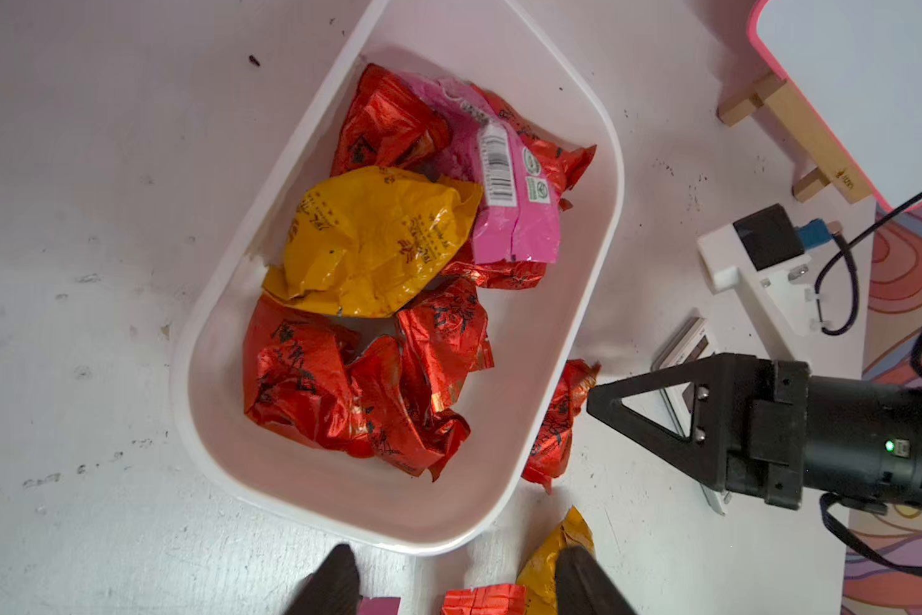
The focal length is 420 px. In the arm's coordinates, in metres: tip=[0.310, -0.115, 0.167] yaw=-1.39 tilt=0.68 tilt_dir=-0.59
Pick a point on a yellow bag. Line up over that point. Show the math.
Yellow bag: at (380, 227)
Spot straight below the gripper: (336, 450)
Gap right in the picture ≈ 0.016 m
Gap up in the picture ≈ 0.095 m
Picture right, in the arm's axes = (cos(yaw), sin(yaw)) = (cos(-1.39), sin(-1.39)) = (0.180, -0.984)
Picture up, in the arm's axes = (-sin(yaw), cos(yaw)) = (0.984, 0.180)
Move = gap right × picture right + gap up × picture up = 0.016 × (0.180, -0.984) + 0.095 × (0.984, 0.180) = (0.096, 0.001) m
Goal = tip + move = (0.310, -0.115) + (0.096, 0.001) = (0.406, -0.114) m
Distance to move = √(0.096² + 0.001²) = 0.096 m
Lined up before the move (within 0.02 m)? 0.096 ≥ 0.02, so no
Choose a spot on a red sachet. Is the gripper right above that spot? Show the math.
Red sachet: at (547, 462)
Spot straight below the gripper: (336, 450)
Gap right in the picture ≈ 0.140 m
Gap up in the picture ≈ -0.028 m
Picture right, in the arm's axes = (cos(yaw), sin(yaw)) = (cos(-1.39), sin(-1.39)) = (0.180, -0.984)
Picture up, in the arm's axes = (-sin(yaw), cos(yaw)) = (0.984, 0.180)
Move = gap right × picture right + gap up × picture up = 0.140 × (0.180, -0.984) + (-0.028) × (0.984, 0.180) = (-0.002, -0.143) m
Goal = tip + move = (0.310, -0.115) + (-0.002, -0.143) = (0.308, -0.258) m
Distance to move = √((-0.002)² + (-0.143)²) = 0.143 m
Lined up (within 0.02 m)? 0.143 ≥ 0.02, so no
